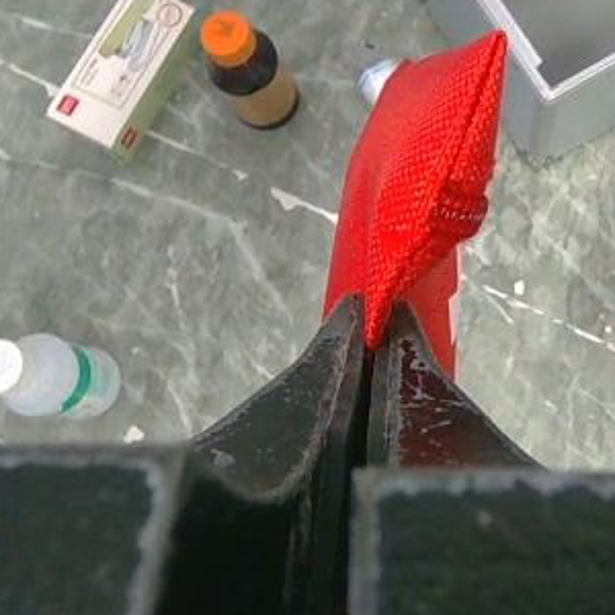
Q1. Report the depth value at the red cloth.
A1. 0.130 metres.

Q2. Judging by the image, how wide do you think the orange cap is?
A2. 0.028 metres.

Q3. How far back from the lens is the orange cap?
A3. 0.461 metres.

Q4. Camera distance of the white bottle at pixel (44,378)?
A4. 0.437 metres.

